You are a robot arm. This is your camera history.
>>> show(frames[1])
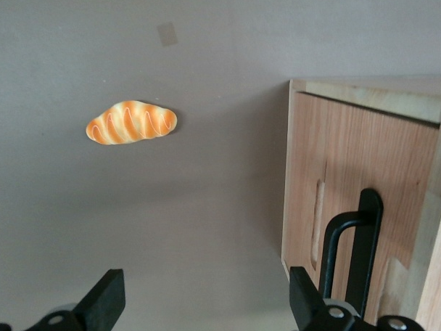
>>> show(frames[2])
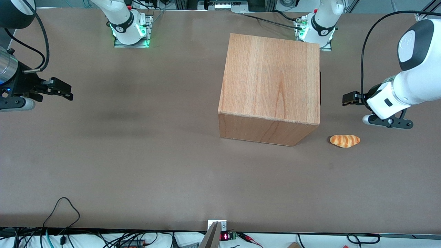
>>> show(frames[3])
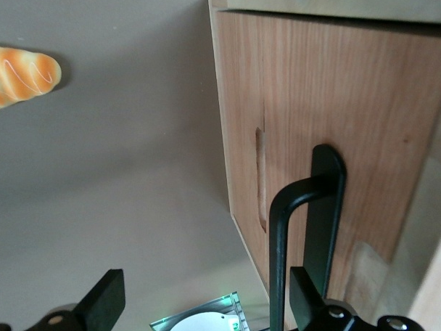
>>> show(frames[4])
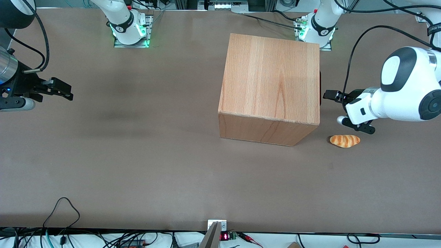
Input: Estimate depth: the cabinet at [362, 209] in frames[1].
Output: Judging by eye, the cabinet at [362, 209] in frames[1] is 231 millimeters from the camera.
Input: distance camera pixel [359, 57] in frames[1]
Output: From the lens, pixel [359, 57] in frames[1] is about 431 millimeters away.
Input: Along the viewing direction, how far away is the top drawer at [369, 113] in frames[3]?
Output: Along the camera's viewing axis, the top drawer at [369, 113] in frames[3] is 116 millimeters out.
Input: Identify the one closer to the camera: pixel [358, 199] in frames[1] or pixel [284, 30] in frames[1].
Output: Depth-wise, of pixel [358, 199] in frames[1] and pixel [284, 30] in frames[1], the nearer is pixel [358, 199] in frames[1].
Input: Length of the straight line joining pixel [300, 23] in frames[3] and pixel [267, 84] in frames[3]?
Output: Pixel [300, 23] in frames[3] and pixel [267, 84] in frames[3] are 68 millimeters apart.
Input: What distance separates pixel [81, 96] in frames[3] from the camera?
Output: Looking through the camera, pixel [81, 96] in frames[3] is about 348 millimeters away.
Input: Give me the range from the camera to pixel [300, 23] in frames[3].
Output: The picture puts pixel [300, 23] in frames[3] at a depth of 155 millimeters.
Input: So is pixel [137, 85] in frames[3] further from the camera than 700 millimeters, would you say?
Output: no
